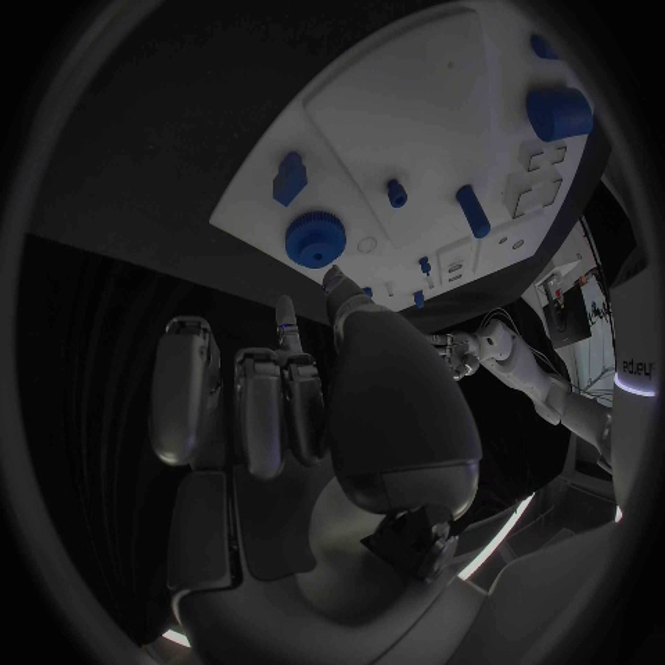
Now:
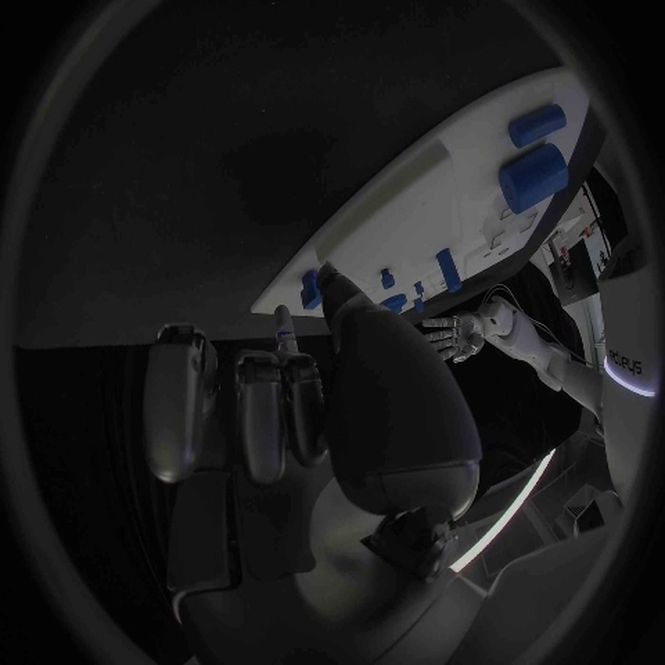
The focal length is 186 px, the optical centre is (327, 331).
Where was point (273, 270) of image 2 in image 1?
[233, 171]
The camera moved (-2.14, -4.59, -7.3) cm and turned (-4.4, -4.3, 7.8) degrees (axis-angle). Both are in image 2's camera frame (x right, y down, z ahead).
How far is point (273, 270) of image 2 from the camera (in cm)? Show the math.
Match in image 1: (233, 171)
Lens distortion: too large to triangulate
Depth by eye ~ 18.2 cm
